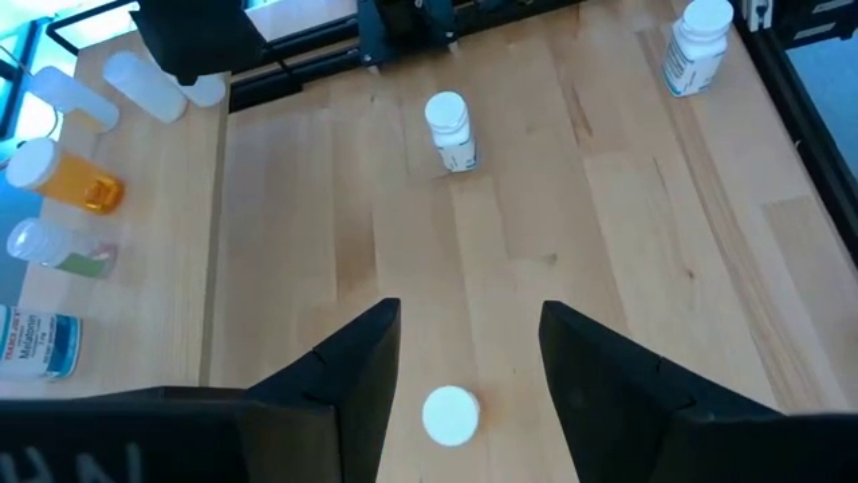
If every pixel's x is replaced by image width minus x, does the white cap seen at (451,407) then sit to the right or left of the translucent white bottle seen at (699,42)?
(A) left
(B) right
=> (B)
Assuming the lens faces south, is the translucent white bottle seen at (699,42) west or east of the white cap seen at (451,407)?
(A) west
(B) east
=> (A)
